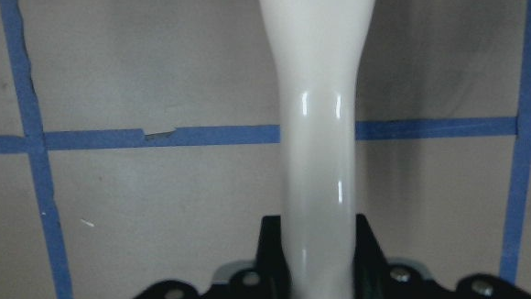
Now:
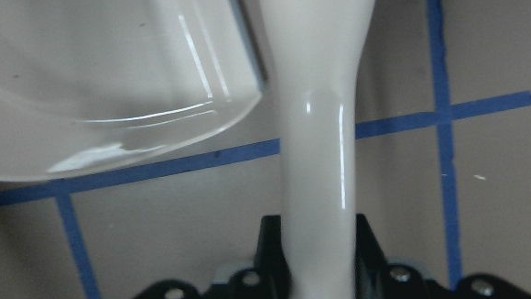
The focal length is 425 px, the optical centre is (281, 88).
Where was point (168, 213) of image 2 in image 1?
out of view
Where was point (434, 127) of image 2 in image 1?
[25, 154]
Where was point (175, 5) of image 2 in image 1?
out of view
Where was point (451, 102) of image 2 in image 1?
[44, 128]
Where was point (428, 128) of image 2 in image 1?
[18, 156]
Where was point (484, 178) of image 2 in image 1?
[93, 224]
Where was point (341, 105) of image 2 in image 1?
moved
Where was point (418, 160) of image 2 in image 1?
[10, 190]
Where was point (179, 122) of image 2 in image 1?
out of view
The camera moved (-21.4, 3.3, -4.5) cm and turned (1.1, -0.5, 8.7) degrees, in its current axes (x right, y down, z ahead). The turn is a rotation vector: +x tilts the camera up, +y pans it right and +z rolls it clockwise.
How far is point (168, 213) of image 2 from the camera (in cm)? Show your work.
Same point in image 1: out of view, so can't triangulate
Depth ≈ 26.6 cm
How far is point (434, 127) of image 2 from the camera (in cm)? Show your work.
Same point in image 1: (25, 154)
Lens distortion: small
Corrected for the turn = (25, 154) rotated by (-1.1, 0.5, -8.7) degrees = (42, 200)
Disparity in x = 42 - 434 = -392 px
Pixels from centre = 42 - 281 = -239 px
Depth = (focal length × move right - pixels from centre × move ahead) / disparity = (425 × (-21.4) - (-239) × (-4.5)) / (-392) = (-9095 - 1075.5) / (-392) = -10170.5 / (-392) = 25.9 cm
